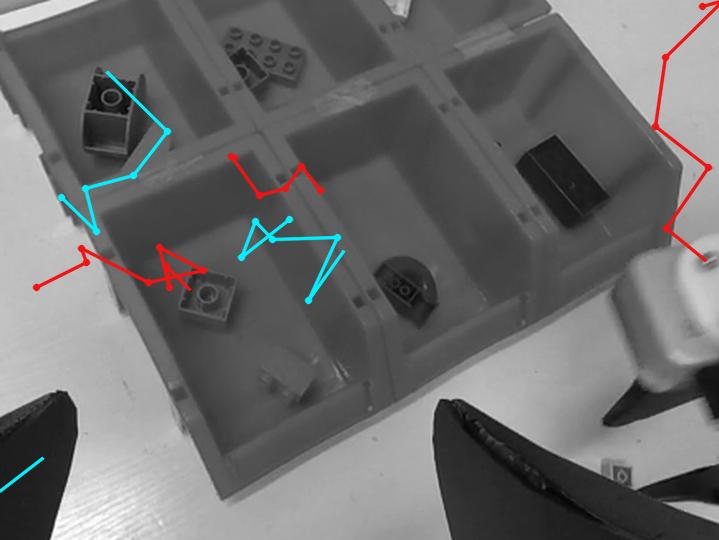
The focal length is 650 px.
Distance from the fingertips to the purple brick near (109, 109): 35.0 centimeters.
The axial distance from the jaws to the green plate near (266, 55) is 39.6 centimeters.
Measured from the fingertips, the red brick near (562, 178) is 41.3 centimeters away.
